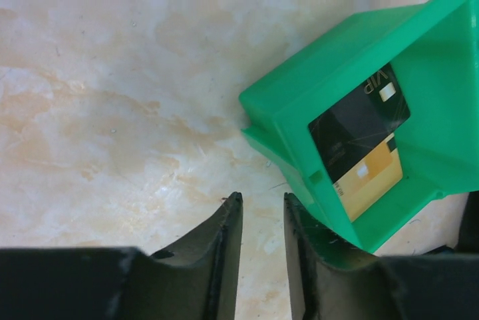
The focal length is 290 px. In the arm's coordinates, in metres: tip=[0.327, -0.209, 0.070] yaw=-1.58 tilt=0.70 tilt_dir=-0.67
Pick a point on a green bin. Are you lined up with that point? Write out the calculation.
Green bin: pixel (440, 107)
Going straight down, the gripper lands at: (225, 165)
Error right in the image ≈ 0.126 m
Error up in the image ≈ 0.039 m
Image right, in the arm's axes = (cos(yaw), sin(yaw)) = (cos(-1.58), sin(-1.58)) = (-0.009, -1.000)
Image up, in the arm's axes = (-sin(yaw), cos(yaw)) = (1.000, -0.009)
Move = error right × image right + error up × image up = 0.126 × (-0.009, -1.000) + 0.039 × (1.000, -0.009) = (0.038, -0.126) m
Target = tip + move = (0.327, -0.209) + (0.038, -0.126) = (0.365, -0.335) m
Distance to move = √(0.038² + (-0.126)²) = 0.132 m
Lined up (within 0.02 m)? 0.132 ≥ 0.02, so no
